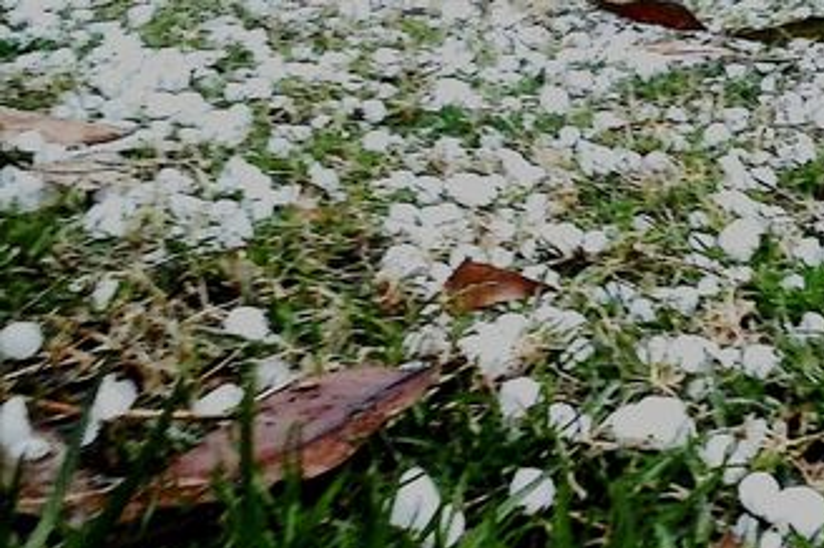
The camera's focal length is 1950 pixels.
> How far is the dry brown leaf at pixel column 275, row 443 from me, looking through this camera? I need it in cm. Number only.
44.8
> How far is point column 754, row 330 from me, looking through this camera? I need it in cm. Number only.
54.7
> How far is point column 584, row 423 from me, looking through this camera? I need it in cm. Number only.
48.3
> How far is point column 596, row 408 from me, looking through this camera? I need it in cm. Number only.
48.8
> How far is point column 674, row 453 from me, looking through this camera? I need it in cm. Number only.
47.0
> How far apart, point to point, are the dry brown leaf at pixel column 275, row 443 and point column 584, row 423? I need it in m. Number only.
0.078
